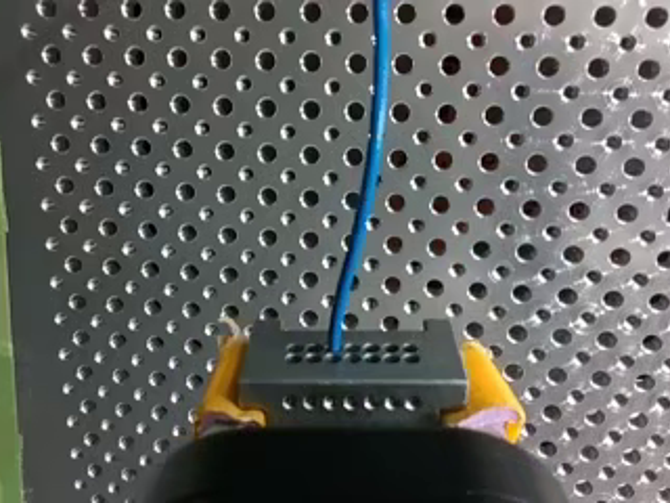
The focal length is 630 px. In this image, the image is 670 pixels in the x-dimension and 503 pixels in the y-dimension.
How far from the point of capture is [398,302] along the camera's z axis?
301 millimetres

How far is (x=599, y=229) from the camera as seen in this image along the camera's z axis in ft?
0.931

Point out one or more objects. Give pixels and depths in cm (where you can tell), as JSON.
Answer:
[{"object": "perforated table", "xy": [576, 210], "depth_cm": 28.3}, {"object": "connector", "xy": [354, 367], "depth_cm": 11.0}, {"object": "blue cable", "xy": [365, 189]}]

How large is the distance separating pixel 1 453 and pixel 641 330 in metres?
0.347

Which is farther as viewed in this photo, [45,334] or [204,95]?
[45,334]

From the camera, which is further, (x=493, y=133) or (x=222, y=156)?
(x=222, y=156)

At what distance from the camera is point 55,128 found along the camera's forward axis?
0.994 ft

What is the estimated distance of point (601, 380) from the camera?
301 millimetres

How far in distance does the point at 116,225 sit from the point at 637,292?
249mm

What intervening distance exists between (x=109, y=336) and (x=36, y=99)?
0.395 ft

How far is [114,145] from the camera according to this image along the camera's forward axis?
0.987ft

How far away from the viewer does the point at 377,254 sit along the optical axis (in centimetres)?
29.6

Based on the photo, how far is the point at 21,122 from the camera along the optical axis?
305 mm

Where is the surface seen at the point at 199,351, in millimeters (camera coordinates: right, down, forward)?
(-69, 51, 324)

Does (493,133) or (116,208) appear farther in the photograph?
(116,208)

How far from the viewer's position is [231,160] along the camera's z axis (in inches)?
11.58

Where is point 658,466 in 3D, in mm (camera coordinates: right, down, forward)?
(158, 105, 305)

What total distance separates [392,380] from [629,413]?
0.240m
